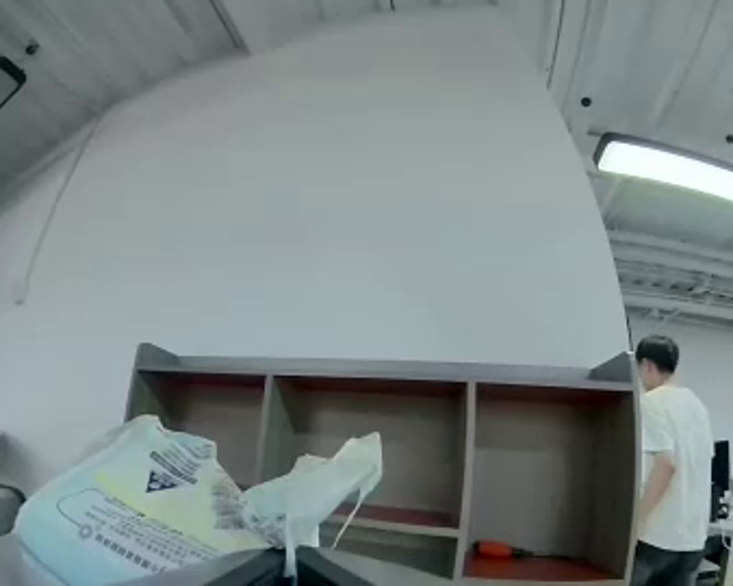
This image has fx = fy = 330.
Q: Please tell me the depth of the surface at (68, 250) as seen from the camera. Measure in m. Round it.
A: 0.98 m, roughly.
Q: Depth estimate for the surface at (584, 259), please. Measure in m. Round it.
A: It's about 0.66 m away.
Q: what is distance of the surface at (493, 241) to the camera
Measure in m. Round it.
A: It's 0.70 m away.
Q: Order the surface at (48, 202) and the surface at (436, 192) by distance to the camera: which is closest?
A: The surface at (436, 192) is nearer the lens.
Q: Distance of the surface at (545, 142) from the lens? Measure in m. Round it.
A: Around 0.82 m.
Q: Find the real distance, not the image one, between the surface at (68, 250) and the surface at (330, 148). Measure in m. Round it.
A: They're about 1.04 m apart.
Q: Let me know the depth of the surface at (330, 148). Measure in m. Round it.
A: It's roughly 0.90 m from the lens.
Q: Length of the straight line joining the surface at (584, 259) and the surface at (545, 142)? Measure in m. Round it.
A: Approximately 0.35 m.
